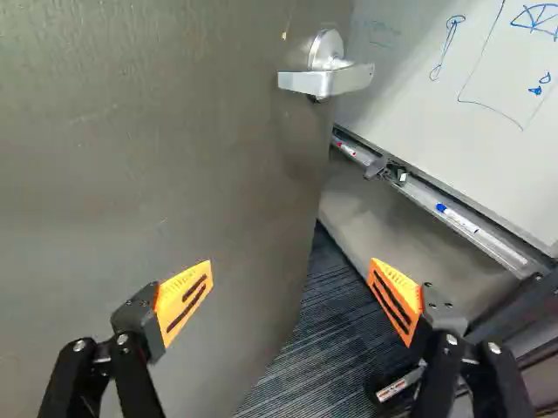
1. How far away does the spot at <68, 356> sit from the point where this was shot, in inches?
3.6 inches.
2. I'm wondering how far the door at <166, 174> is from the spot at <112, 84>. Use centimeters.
7.6 centimeters.
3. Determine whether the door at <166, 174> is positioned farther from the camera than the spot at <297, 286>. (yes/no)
No.
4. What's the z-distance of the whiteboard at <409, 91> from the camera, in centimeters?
67.1 centimeters.
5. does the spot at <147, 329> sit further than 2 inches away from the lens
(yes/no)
Yes.
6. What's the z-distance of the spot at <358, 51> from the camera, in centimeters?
81.9 centimeters.
